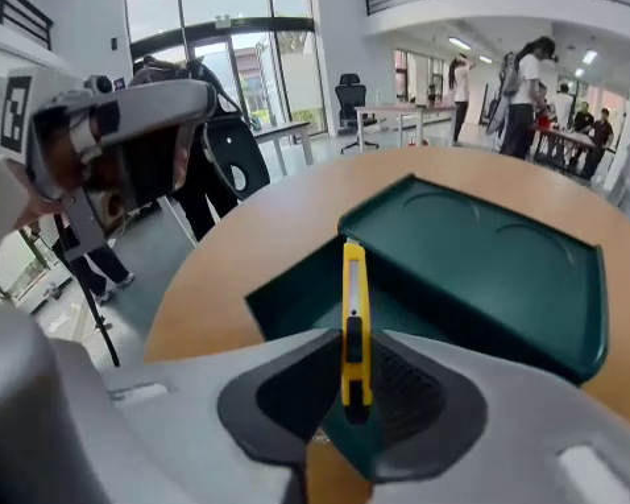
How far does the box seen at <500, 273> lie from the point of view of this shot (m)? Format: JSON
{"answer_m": 0.109}

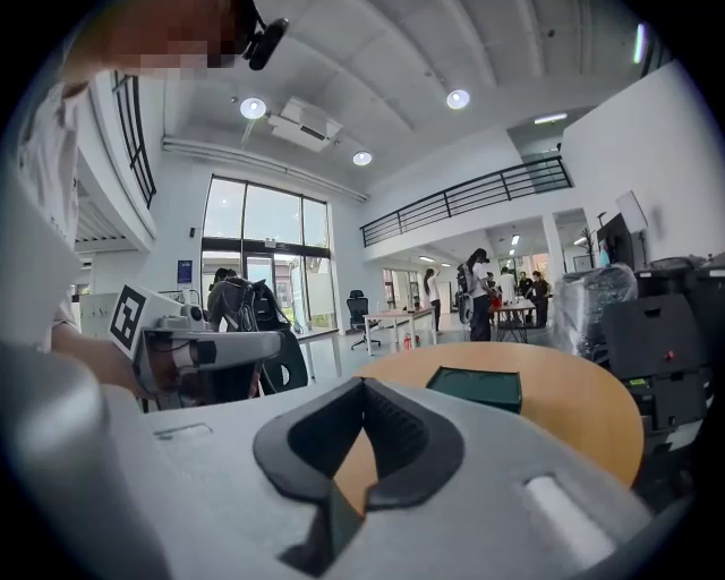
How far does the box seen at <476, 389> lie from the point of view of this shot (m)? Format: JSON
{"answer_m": 0.353}

